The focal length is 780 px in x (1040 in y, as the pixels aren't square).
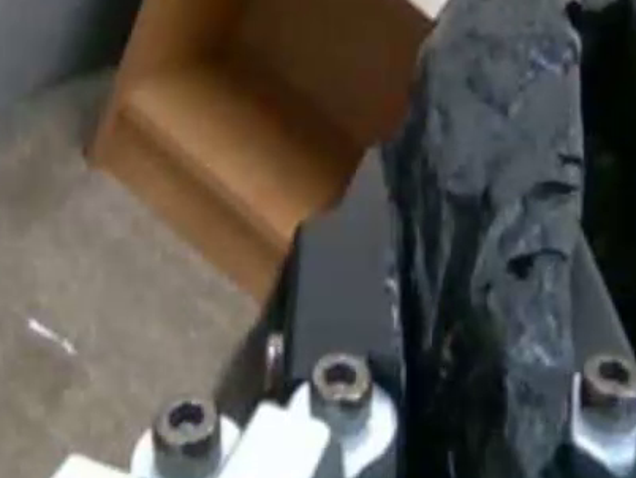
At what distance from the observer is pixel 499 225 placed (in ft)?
0.35

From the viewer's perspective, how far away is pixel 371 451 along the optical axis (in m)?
0.09

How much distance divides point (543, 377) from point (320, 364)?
0.03 m

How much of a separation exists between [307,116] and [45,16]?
0.36 m

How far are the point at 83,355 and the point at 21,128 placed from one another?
0.23 metres

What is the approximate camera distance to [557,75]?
0.12 m

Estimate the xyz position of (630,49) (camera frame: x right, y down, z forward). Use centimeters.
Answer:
(7.6, -3.5, 18.2)

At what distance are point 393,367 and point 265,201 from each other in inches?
26.95

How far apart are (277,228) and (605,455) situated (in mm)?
677

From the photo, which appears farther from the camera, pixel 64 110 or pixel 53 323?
pixel 64 110

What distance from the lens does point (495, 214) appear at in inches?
4.21

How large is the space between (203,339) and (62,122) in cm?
24.0

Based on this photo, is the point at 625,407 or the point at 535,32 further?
the point at 535,32

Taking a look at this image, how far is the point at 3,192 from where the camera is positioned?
67.4 cm

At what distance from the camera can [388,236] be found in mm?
115

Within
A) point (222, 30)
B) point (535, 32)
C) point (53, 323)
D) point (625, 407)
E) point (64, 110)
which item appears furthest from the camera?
point (222, 30)

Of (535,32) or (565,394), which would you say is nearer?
(565,394)

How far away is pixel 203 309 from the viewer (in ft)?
2.38

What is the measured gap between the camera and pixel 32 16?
683mm

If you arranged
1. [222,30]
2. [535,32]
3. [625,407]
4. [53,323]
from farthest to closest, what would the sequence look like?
[222,30] → [53,323] → [535,32] → [625,407]

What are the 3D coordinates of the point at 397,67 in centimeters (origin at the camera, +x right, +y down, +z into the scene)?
(10.5, -16.8, 99.6)

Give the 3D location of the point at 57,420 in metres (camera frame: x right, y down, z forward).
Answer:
(-0.181, 0.095, 0.551)

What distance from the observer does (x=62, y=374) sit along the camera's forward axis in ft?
1.91
